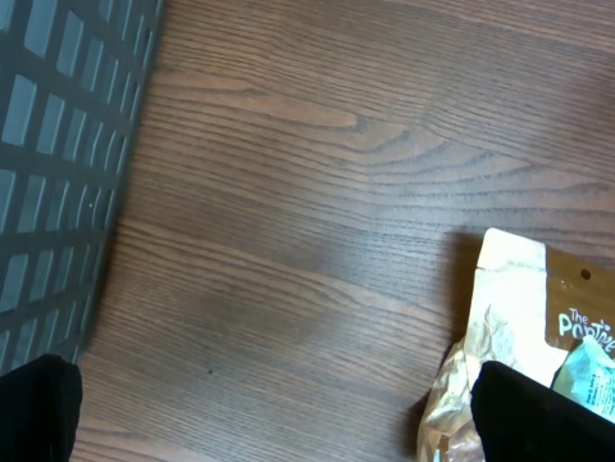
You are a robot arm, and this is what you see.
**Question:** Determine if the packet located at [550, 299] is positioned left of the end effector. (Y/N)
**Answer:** N

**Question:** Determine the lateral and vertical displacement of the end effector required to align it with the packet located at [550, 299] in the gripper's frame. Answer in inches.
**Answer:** 6.9 in to the right and 3.1 in down

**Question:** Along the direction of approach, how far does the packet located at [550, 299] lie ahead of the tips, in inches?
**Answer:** About 5.7 in

